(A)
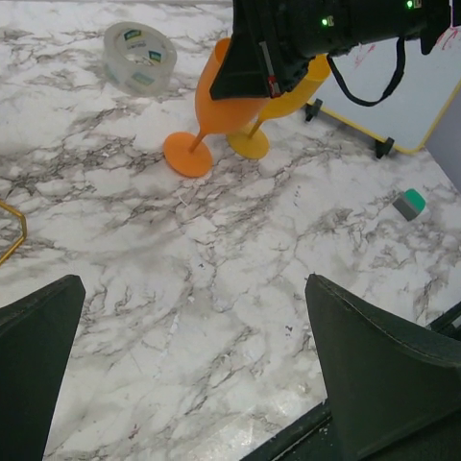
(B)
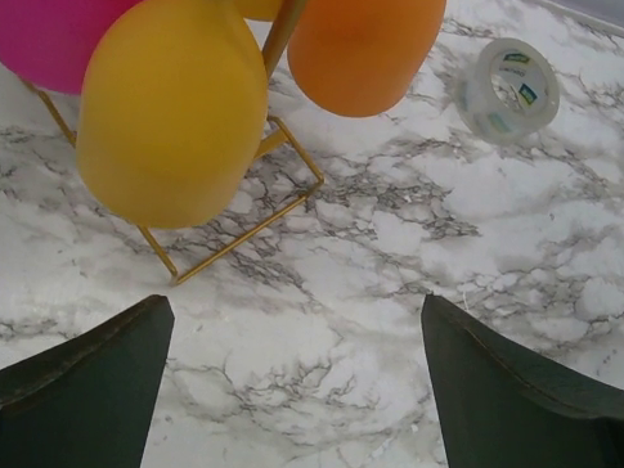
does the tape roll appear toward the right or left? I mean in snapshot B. right
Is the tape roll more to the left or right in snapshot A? left
